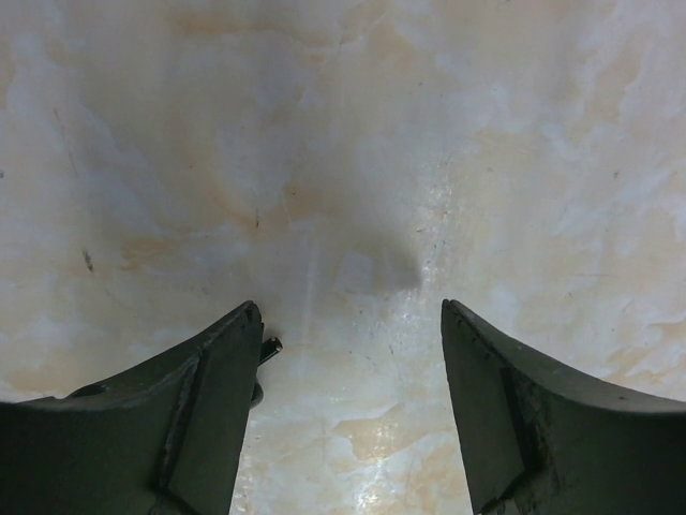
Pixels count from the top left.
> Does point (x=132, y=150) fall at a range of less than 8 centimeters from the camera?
No
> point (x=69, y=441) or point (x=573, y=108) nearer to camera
point (x=69, y=441)
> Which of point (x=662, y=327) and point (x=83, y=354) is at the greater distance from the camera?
point (x=662, y=327)
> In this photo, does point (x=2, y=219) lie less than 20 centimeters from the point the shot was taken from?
Yes
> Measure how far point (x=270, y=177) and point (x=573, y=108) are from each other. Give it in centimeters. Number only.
11.0
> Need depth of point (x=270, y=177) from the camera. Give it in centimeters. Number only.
13.7
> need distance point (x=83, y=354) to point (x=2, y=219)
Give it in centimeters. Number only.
5.1
